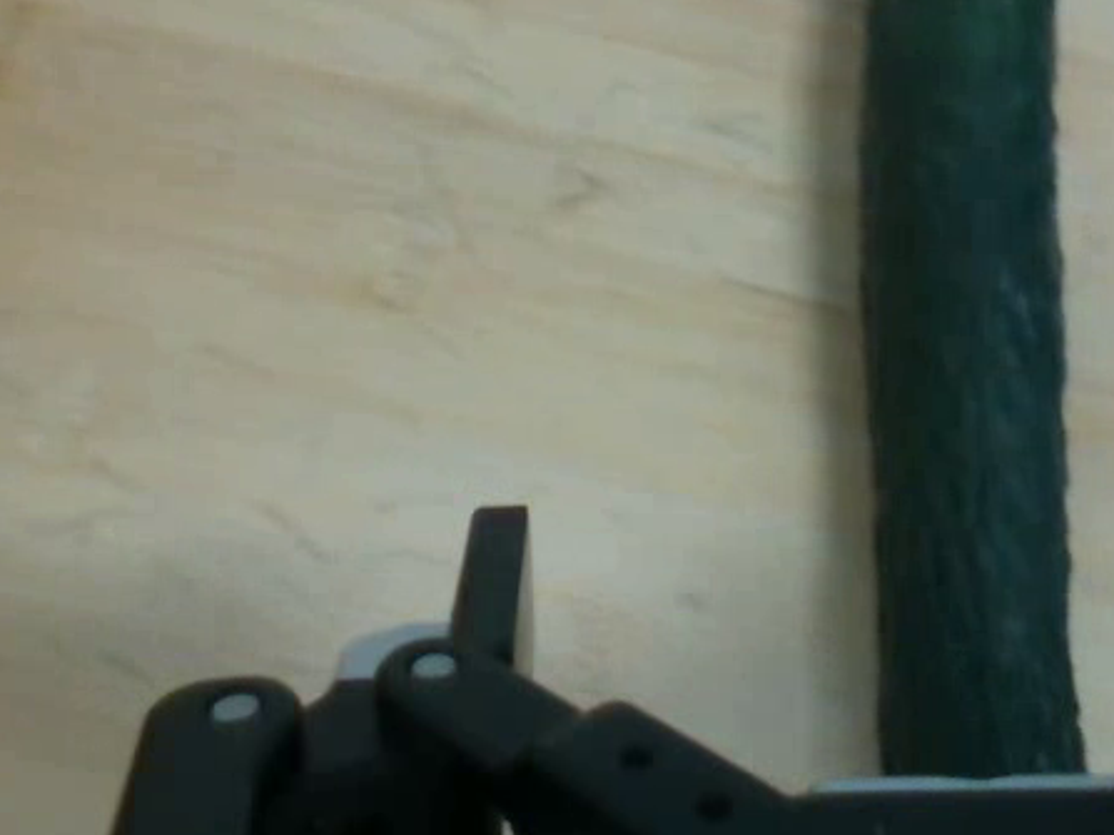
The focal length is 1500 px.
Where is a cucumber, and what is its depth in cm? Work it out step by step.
Position in the image: (965, 355)
Opposite edges: (864, 280), (1061, 273)
Size in the image = √((1061 - 864)² + (280 - 273)²) = 197 px
Real size ≈ 3.6 cm
Distance from the camera = focal length × real size / size in the image = 1500 × 3.6 / 197 = 27.4 cm
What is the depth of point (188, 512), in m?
0.288
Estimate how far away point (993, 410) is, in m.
0.272
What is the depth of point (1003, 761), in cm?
25.4
